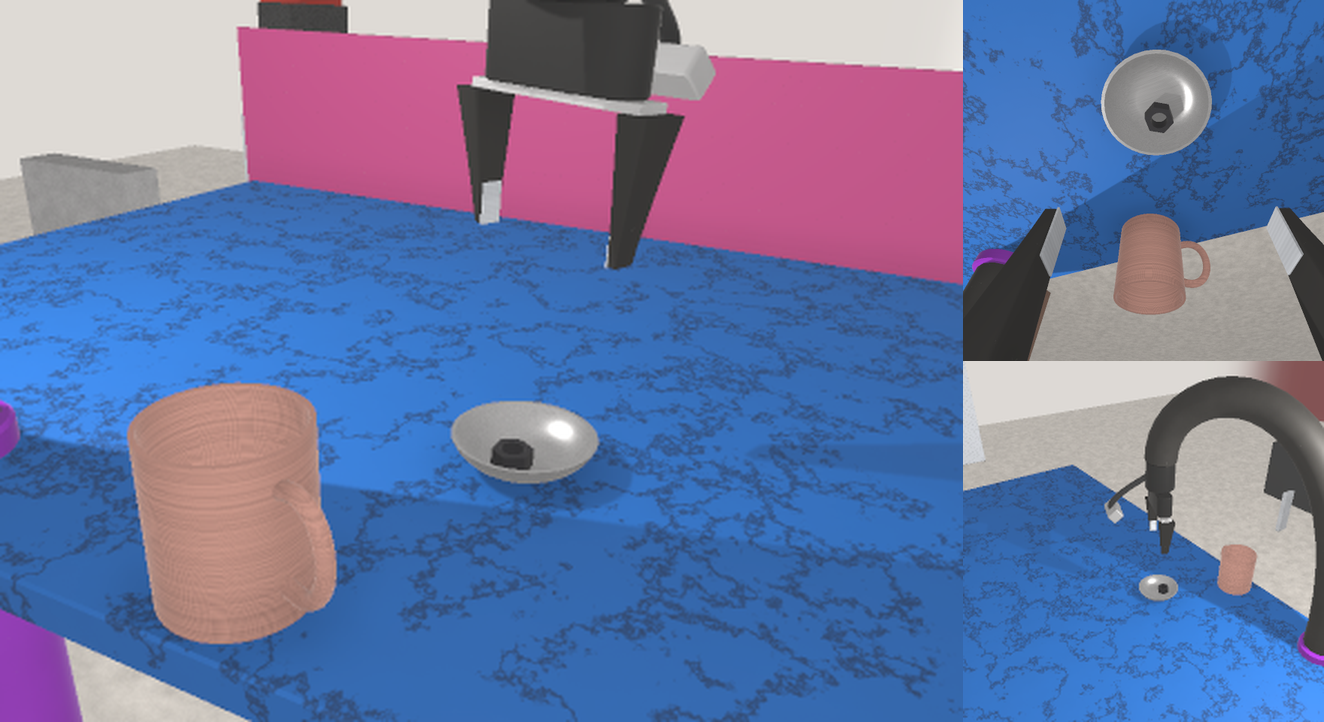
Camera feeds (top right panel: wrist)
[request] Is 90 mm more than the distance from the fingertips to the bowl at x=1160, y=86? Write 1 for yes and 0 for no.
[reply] 0
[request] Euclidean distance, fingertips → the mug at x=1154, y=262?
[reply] About 191 mm.
